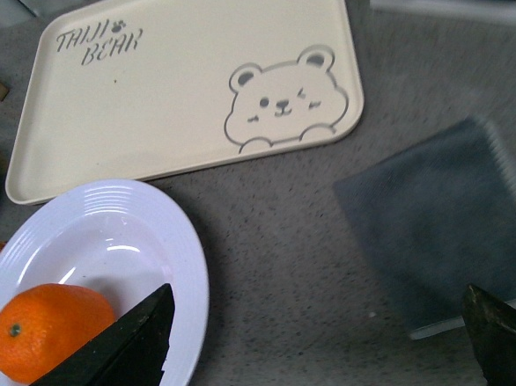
Considering the orange located at (x=47, y=322) and the grey cloth located at (x=446, y=216), the one nearest the gripper tips turns out to be the grey cloth.
